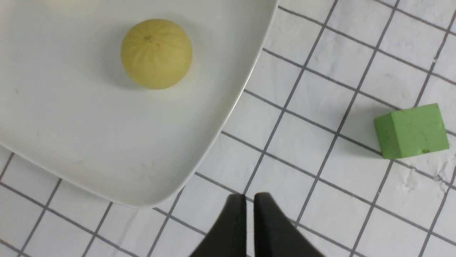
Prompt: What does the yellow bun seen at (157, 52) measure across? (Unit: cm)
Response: 5.2 cm

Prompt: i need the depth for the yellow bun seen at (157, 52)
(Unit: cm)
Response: 23.4 cm

